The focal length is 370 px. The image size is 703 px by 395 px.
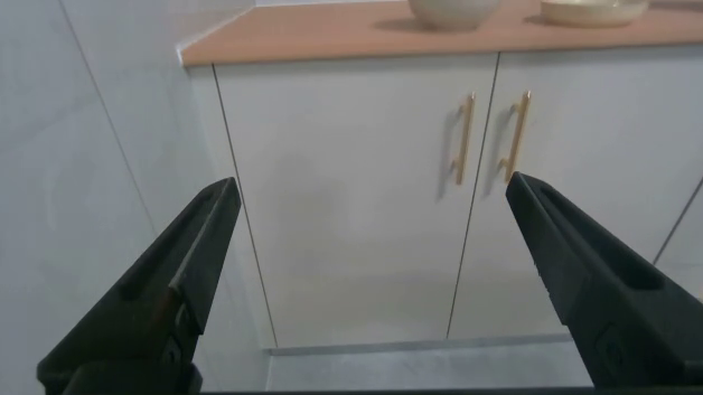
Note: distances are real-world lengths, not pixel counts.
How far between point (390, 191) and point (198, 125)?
31.8 centimetres

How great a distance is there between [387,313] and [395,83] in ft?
1.68

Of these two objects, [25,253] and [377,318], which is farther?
[377,318]

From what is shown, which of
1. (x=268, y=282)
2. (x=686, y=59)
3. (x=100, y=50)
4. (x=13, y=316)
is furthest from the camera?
(x=268, y=282)

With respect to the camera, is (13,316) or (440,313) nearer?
(13,316)

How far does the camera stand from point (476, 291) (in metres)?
0.78

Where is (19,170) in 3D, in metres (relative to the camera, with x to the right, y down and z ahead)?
(-0.225, -0.018, 0.242)

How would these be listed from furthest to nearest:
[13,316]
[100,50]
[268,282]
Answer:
[268,282] > [100,50] > [13,316]

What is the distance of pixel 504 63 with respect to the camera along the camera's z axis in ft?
1.69

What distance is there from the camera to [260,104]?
20.66 inches

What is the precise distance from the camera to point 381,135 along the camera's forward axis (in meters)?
0.56

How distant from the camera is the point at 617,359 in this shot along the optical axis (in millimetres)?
76

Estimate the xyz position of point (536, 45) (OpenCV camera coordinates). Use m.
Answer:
(0.250, -0.206, 0.493)

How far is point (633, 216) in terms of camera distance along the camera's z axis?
0.69 meters

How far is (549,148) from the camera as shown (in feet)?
1.95

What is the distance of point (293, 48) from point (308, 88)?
0.189 feet

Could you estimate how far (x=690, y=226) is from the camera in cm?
71.4

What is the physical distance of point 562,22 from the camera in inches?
21.16

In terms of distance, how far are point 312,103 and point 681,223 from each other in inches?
29.37

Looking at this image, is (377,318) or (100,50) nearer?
(100,50)

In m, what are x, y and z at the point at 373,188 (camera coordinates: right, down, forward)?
(0.037, -0.015, 0.618)

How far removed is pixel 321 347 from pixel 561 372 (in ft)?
1.92

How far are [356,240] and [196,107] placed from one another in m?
0.35
